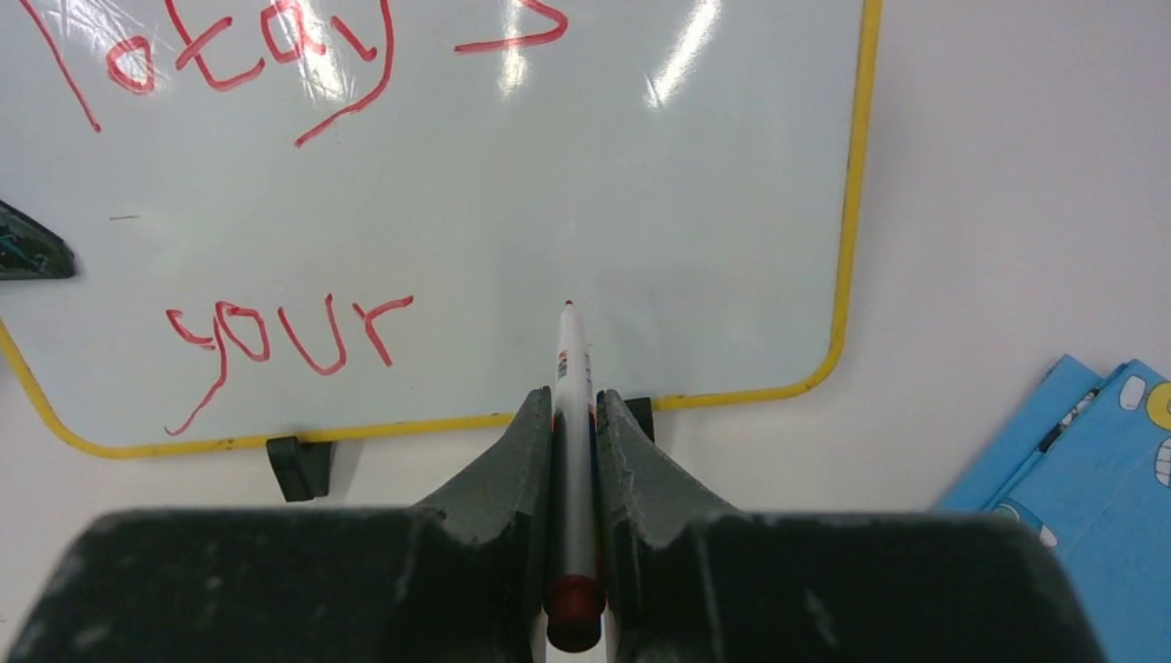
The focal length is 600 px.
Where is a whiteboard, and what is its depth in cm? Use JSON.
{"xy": [339, 180], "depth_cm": 22.7}
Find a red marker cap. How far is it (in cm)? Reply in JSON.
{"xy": [575, 597], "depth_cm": 8.5}
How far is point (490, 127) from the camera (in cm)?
22.1
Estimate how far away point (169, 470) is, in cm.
29.1
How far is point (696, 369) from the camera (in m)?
0.267
